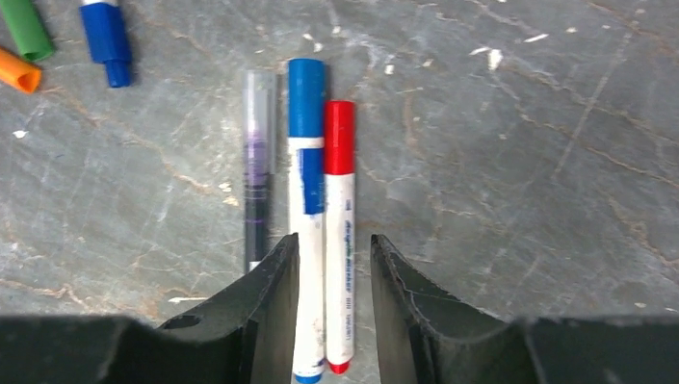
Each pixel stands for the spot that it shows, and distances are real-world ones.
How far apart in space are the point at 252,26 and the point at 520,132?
121mm

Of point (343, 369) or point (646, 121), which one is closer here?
point (646, 121)

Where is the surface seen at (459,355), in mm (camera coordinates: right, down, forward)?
(13, 18, 45)

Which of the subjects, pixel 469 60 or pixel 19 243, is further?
pixel 19 243

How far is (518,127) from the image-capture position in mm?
171

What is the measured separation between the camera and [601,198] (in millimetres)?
171

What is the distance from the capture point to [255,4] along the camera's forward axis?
17.6 cm

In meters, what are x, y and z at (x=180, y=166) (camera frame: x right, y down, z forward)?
(-0.074, -0.012, 0.193)

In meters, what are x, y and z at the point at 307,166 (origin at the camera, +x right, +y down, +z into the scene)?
(-0.013, -0.010, 0.172)

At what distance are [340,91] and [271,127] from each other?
3.4 cm

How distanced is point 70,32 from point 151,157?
0.067m

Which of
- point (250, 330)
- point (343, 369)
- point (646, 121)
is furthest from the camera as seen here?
point (343, 369)

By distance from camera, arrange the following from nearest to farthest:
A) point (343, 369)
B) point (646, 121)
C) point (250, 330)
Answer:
point (250, 330) → point (646, 121) → point (343, 369)

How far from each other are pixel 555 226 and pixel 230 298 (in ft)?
0.475

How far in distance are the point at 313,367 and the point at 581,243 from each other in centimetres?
12.9

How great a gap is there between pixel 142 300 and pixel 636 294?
0.229m

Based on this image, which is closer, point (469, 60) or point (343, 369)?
point (469, 60)

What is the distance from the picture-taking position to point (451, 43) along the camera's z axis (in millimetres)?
169

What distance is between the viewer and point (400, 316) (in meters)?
0.078

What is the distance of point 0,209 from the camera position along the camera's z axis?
0.688 ft

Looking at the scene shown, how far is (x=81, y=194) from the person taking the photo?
202mm

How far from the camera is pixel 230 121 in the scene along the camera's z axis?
0.610 ft

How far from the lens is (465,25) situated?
167 millimetres
